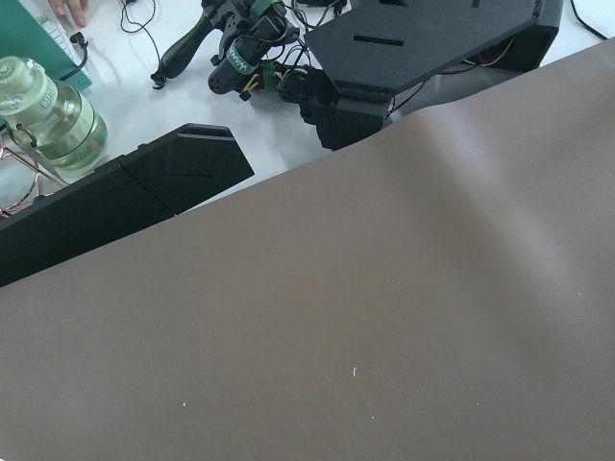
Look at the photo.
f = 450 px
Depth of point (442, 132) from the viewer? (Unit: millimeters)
~425 millimeters

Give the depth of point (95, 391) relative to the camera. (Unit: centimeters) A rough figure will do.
~39 centimeters

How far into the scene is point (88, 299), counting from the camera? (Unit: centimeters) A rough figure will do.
~43 centimeters

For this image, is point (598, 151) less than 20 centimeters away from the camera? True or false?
false

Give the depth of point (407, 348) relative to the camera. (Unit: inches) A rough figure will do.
~14 inches

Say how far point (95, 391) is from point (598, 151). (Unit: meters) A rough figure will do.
~0.49 meters

